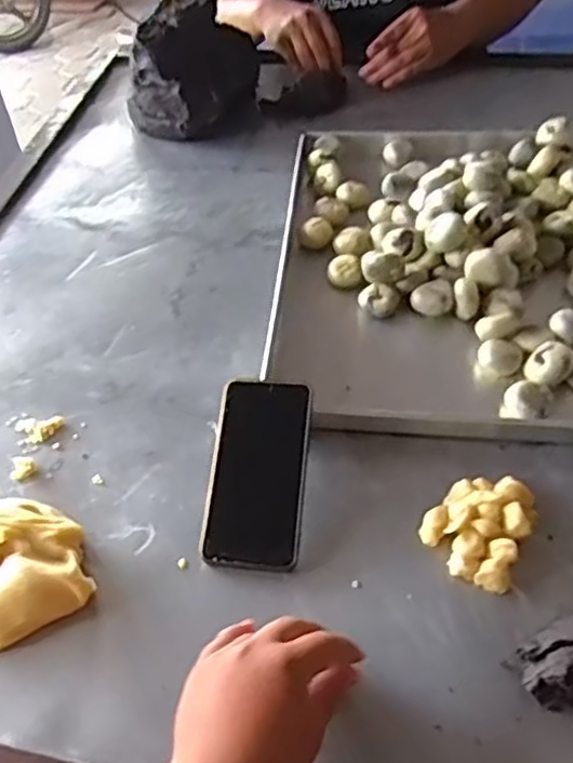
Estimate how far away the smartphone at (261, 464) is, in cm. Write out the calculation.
Edge pixels: (266, 382), (246, 570)
True size across the line of sight ≈ 15.8 cm
Size in pixels = √((266 − 246)² + (570 − 382)²) = 189 px
Focal length ≈ 720 px
Distance from the camera = focal length × true size / size in pixels = 720 × 15.8 / 189 = 60.2 cm
